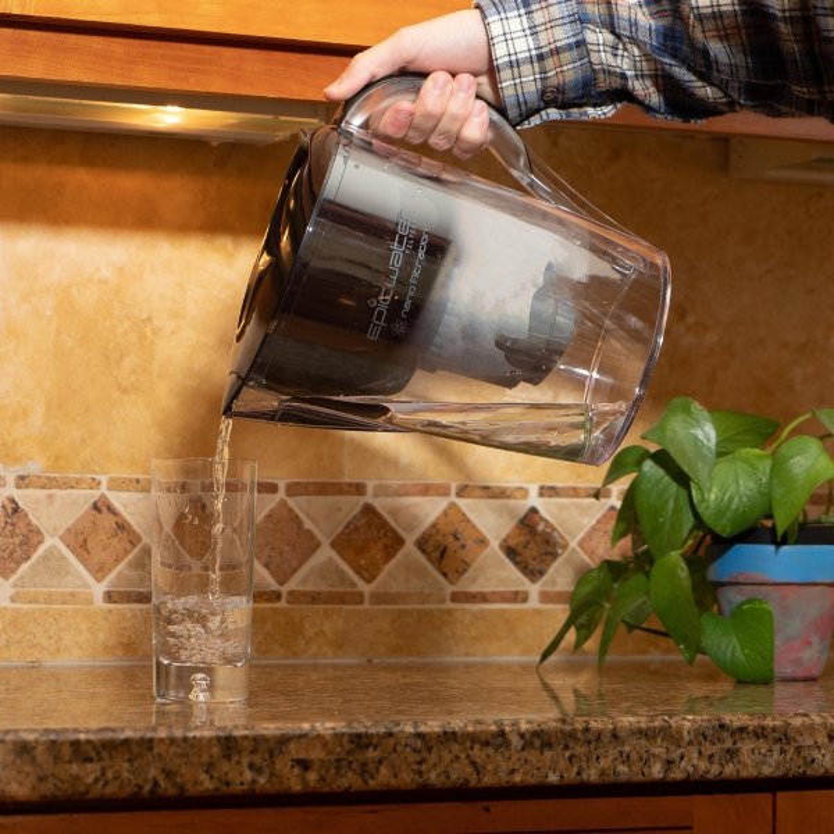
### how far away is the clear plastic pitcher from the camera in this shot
1.20m

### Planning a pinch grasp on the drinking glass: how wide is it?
0.06m

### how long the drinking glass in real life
0.15m

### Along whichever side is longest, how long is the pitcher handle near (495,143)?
0.18m

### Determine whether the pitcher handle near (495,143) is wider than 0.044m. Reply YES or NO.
NO

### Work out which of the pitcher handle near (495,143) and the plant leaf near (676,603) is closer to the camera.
the pitcher handle

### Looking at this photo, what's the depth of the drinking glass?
1.34m

